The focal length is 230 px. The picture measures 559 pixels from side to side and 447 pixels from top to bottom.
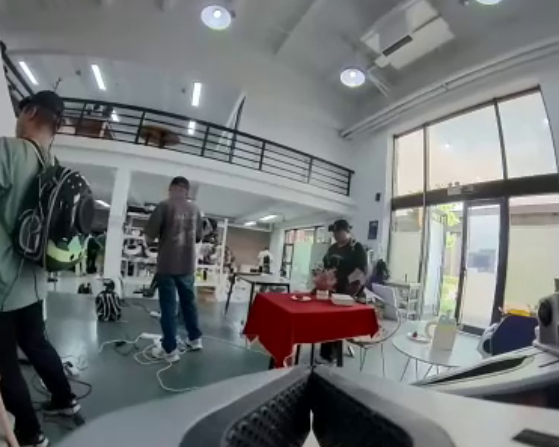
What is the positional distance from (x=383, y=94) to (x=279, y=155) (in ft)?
9.08

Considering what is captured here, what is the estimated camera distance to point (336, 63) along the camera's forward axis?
494.2 centimetres

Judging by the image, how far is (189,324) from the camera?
2.12 m

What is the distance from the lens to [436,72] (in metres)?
3.67

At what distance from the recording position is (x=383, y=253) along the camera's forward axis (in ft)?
15.24

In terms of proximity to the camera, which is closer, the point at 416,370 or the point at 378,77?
the point at 416,370

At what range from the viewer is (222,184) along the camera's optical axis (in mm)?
4395

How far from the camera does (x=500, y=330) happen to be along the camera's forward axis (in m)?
1.09

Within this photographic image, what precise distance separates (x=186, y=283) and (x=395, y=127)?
5315 millimetres

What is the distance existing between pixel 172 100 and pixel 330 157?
489.4cm

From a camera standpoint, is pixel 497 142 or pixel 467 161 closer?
pixel 497 142

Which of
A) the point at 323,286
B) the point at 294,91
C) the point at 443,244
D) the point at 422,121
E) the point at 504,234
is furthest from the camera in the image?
the point at 294,91

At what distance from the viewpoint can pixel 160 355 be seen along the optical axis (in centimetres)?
180.1

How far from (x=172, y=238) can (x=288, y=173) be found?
374.6cm

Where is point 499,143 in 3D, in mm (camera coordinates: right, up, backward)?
(3706, 1535, -2871)

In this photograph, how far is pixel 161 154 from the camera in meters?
3.95

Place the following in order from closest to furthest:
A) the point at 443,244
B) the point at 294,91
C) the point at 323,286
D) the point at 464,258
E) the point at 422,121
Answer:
1. the point at 323,286
2. the point at 464,258
3. the point at 443,244
4. the point at 422,121
5. the point at 294,91

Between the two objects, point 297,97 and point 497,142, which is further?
point 297,97

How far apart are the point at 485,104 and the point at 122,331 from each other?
263.97 inches

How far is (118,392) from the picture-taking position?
45.86 inches

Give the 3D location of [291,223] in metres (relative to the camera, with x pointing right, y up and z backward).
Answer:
(0.385, 0.004, -7.413)

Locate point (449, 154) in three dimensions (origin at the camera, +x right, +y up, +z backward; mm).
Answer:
(3298, 1480, -3781)

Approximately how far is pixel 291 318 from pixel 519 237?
3816mm
